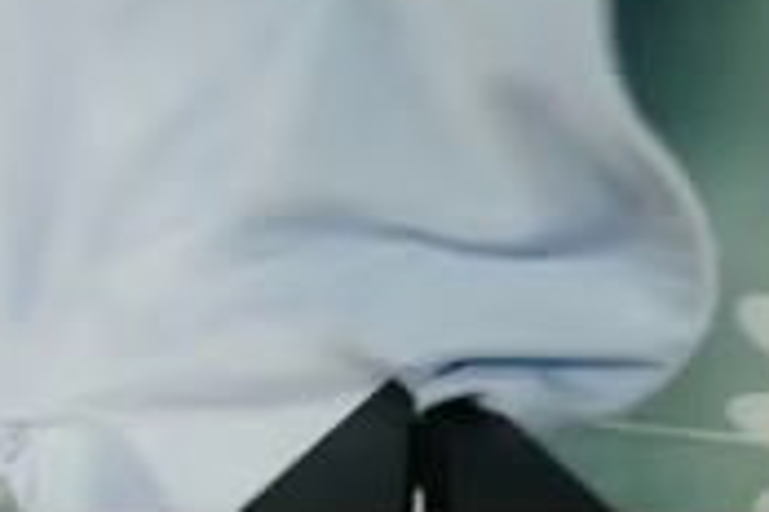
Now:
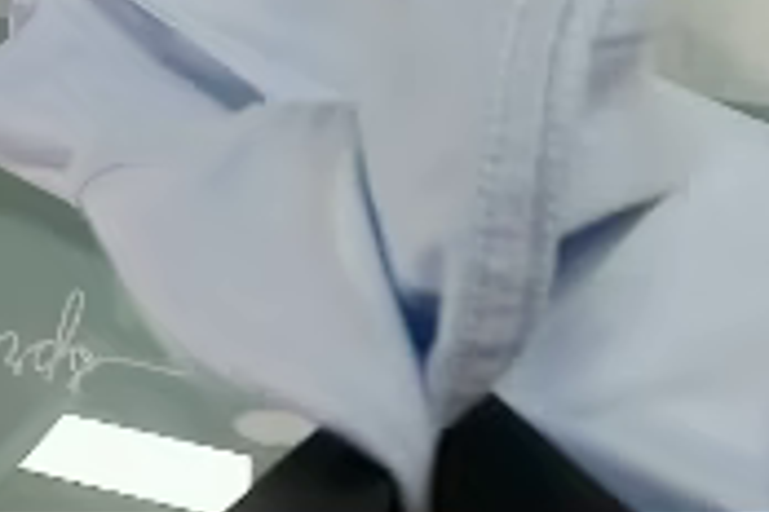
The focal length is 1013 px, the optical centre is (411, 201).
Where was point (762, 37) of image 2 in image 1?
out of view
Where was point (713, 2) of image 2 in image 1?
out of view
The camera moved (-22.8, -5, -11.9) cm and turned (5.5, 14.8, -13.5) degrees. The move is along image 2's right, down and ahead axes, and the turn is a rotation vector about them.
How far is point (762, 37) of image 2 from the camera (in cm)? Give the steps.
In image 1: out of view, so can't triangulate
Estimated depth: about 31.1 cm
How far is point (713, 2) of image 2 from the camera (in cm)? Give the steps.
In image 1: out of view, so can't triangulate
Estimated depth: about 31.4 cm
